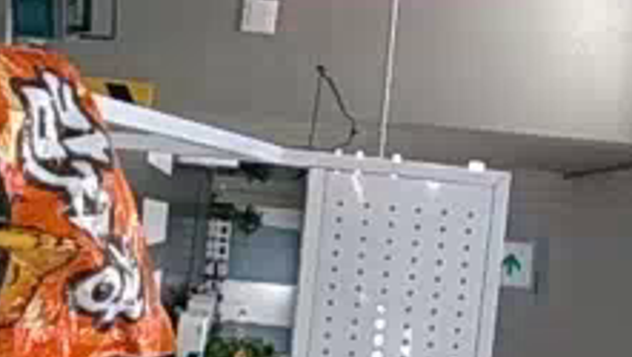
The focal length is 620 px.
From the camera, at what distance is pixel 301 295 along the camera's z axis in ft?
1.977

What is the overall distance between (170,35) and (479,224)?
1855 mm

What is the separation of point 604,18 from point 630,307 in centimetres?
108.3

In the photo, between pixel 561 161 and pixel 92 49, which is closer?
pixel 92 49

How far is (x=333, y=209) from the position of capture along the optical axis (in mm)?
609

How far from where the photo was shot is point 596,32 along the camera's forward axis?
2400mm

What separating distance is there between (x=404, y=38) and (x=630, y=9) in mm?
788

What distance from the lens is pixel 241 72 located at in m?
2.270

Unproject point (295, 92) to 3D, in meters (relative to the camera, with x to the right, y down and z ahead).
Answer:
(-0.082, -0.305, 2.284)

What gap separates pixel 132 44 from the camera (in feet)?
7.349

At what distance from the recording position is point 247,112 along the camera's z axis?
226.4 cm

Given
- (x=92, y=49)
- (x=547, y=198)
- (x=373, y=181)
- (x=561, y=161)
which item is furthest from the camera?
(x=547, y=198)

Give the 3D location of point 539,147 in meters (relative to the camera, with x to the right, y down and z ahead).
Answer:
(0.836, -0.112, 2.548)

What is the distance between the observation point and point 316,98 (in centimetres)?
225.6

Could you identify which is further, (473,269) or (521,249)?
(521,249)

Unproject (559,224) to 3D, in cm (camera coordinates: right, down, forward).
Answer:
(114.2, 22.9, 316.5)

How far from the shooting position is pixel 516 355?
3.386 meters

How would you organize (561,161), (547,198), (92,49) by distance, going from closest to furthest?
(92,49) < (561,161) < (547,198)

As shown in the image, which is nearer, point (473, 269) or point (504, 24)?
point (473, 269)

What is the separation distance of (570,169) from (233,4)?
1.691 meters

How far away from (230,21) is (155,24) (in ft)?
0.891

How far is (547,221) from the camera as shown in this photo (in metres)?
3.273

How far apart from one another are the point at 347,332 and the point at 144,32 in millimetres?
1897
